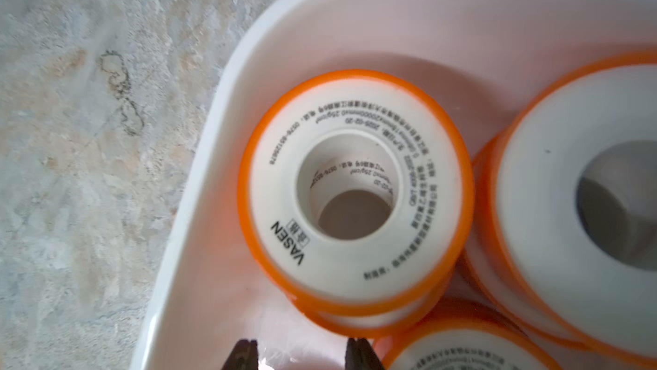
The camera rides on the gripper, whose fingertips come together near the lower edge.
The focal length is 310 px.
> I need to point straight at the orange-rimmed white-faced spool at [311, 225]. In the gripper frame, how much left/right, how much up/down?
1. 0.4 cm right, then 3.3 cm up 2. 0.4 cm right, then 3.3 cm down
1. 0.4 cm right, then 3.3 cm up
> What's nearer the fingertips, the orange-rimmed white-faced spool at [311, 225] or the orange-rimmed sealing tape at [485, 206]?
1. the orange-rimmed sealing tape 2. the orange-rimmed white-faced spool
2. the orange-rimmed white-faced spool
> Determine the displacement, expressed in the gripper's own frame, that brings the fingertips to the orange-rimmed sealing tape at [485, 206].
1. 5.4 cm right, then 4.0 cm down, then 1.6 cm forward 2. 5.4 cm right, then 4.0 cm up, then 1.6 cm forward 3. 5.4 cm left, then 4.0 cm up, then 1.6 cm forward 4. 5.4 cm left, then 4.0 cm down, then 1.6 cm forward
2. 5.4 cm right, then 4.0 cm up, then 1.6 cm forward
